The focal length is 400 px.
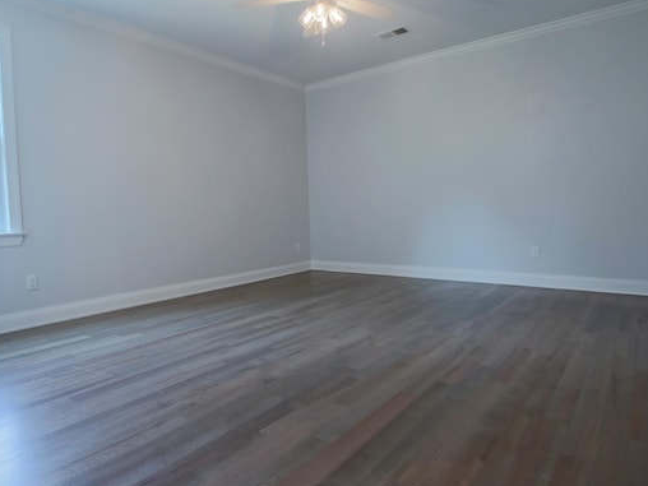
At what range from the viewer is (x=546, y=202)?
441 cm

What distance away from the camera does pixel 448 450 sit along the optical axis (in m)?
1.56

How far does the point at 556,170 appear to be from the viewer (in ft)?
14.2

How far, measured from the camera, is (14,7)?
3210 mm

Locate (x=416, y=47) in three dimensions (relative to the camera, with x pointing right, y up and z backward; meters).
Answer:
(1.10, 2.31, -4.73)

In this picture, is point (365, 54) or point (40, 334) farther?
point (365, 54)

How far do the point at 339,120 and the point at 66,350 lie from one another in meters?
4.49

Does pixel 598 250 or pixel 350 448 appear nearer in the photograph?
pixel 350 448

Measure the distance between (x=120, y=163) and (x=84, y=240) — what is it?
823 mm

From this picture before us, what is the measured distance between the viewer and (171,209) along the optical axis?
14.6ft

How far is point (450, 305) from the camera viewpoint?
3801 millimetres

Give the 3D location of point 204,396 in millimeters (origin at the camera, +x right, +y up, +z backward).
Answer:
(-610, -780, -2076)

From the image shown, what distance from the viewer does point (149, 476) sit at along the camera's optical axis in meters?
1.45

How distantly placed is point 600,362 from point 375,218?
360 cm

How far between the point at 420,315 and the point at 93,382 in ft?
8.00

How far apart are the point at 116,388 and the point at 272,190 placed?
3839mm

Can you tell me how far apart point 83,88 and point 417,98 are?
12.4ft

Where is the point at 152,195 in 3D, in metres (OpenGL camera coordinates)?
(-1.82, 0.50, -4.26)

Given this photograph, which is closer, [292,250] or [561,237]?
[561,237]

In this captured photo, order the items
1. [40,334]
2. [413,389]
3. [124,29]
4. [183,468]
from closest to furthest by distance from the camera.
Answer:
1. [183,468]
2. [413,389]
3. [40,334]
4. [124,29]

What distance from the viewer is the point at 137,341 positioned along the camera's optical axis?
3.00 metres

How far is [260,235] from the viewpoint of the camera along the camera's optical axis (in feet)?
18.2

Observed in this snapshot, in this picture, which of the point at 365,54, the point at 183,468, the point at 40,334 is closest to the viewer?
the point at 183,468
